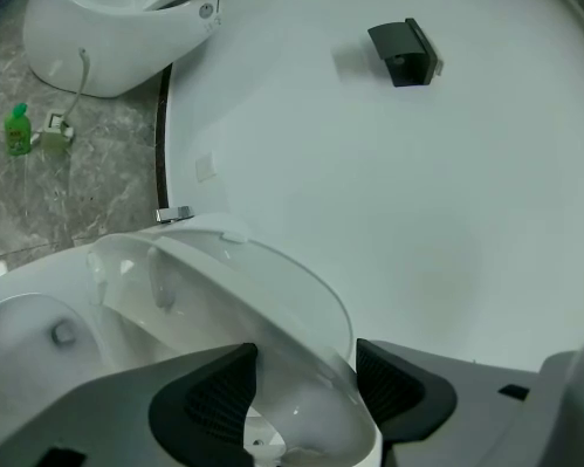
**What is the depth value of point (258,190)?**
553mm

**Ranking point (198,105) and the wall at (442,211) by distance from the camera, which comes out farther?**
point (198,105)

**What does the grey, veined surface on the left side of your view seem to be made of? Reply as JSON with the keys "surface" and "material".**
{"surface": "grey veined surface", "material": "marble or marble-look tile"}

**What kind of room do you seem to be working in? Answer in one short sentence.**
It looks like a bathroom.

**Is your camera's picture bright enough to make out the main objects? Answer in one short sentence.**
Yes, the lighting is fairly even and the main objects are easy to make out.

